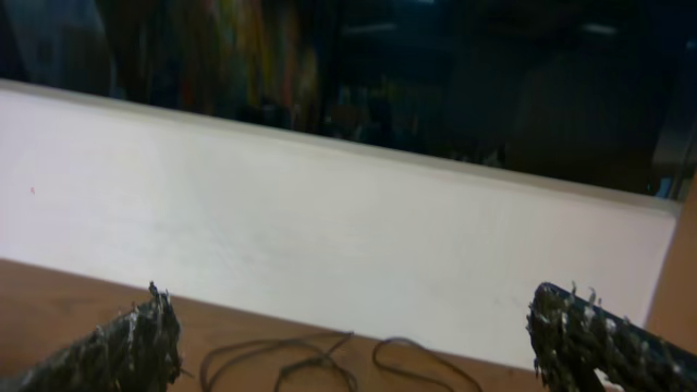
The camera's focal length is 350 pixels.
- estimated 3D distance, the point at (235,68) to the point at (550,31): 59.1 cm
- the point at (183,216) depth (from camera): 69.7 cm
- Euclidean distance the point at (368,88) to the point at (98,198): 58.3 cm
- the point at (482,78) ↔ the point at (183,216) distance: 63.3 cm
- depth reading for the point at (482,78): 65.5 cm
